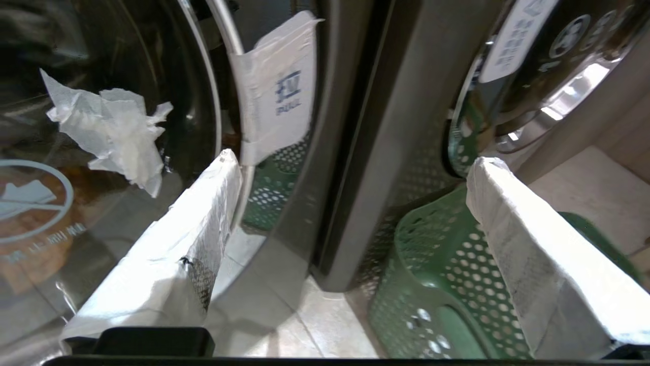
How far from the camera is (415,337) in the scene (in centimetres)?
48.0

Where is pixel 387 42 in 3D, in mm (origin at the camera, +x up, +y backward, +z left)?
(121, -281, -53)

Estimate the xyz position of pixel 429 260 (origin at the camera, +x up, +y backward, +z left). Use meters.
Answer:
(-0.162, -0.722, -0.227)

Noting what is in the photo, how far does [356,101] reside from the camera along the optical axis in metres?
0.33

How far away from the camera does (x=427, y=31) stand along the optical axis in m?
0.27

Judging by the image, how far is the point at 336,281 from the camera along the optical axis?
63.9 cm

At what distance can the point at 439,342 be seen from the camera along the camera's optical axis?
1.432ft

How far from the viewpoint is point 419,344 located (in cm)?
47.9

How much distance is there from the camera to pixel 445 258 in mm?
706

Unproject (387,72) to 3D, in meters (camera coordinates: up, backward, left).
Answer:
(0.103, -0.301, -0.056)

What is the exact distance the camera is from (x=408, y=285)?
44.0 cm

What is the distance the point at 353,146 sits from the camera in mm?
375
